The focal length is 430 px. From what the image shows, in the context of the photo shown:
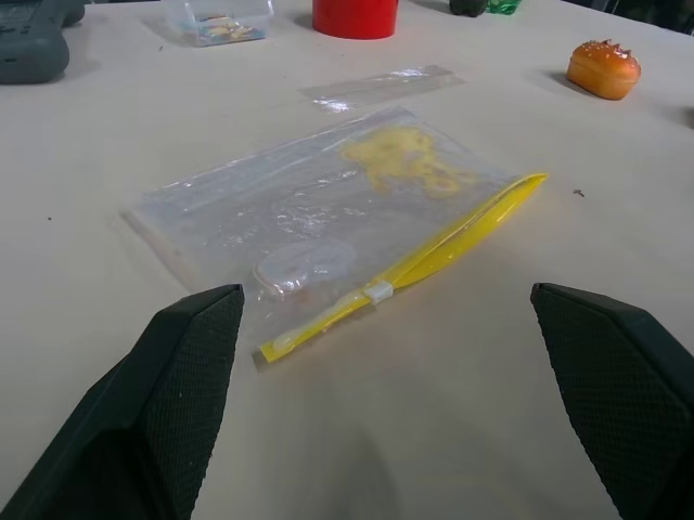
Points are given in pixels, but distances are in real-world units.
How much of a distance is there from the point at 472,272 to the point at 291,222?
98 millimetres

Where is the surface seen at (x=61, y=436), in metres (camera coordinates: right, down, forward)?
(-0.038, 0.023, 0.056)

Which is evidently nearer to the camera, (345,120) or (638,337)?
(638,337)

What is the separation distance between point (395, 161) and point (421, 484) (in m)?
0.21

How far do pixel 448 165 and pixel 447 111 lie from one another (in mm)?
100

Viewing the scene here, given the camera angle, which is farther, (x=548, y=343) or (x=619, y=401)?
(x=548, y=343)

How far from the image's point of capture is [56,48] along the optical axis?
360mm

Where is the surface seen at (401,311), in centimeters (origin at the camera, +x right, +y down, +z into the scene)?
(2.4, 2.1, 19.0)

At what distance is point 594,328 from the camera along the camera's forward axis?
0.08 metres

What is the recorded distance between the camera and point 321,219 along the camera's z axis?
236 mm

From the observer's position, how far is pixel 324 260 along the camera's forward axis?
0.691 ft

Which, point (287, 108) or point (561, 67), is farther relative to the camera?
point (561, 67)

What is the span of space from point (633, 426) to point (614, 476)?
0.44 inches

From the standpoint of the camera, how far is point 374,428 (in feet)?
0.49

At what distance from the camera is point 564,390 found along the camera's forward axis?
9.0 centimetres

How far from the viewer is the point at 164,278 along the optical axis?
0.20 metres

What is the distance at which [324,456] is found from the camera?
0.14 metres

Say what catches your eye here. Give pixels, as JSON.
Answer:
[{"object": "clear plastic bag", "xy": [337, 211]}]
